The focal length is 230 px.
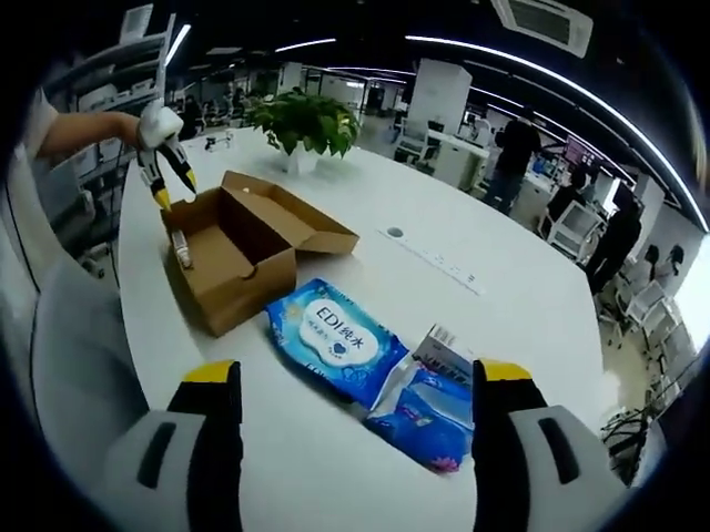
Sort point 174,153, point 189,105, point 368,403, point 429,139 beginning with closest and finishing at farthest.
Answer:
point 368,403, point 174,153, point 429,139, point 189,105

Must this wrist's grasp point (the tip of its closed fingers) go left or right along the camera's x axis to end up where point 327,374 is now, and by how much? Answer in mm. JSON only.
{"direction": "left", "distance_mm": 43}

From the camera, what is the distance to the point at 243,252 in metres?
0.42

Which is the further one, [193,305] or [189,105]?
[189,105]

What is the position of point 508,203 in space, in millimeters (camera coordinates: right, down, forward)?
(1773, -680, 2234)

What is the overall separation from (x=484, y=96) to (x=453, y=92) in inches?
49.39

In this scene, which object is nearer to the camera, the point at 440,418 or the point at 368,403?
the point at 440,418

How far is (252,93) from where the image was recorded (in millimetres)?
4722

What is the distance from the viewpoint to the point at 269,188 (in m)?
0.56

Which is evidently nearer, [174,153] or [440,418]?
[440,418]

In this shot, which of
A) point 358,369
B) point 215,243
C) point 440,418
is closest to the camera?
point 440,418

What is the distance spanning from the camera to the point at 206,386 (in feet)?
0.24

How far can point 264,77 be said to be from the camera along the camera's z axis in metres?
4.55

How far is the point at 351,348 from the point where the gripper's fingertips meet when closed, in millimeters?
156

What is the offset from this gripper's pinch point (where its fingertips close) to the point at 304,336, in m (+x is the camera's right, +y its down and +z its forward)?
(-0.075, 0.038, 0.149)

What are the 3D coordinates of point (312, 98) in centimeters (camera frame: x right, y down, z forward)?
(-13.6, -51.2, 59.1)

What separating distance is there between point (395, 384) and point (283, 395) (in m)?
0.14

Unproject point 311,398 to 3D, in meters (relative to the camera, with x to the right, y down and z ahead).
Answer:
(-0.054, 0.167, 0.247)

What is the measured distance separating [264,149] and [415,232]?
2.899ft

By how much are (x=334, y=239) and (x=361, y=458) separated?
31.4cm

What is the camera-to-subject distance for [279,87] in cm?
491.0

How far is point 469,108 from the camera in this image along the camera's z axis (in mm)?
4635

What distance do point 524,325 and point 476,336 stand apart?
14.6 centimetres

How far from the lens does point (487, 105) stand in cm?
437.1

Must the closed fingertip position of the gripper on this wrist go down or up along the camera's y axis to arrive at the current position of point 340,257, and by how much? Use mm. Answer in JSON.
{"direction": "up", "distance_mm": 64}

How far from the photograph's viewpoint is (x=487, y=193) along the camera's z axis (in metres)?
2.33

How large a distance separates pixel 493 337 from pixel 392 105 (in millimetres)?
6286
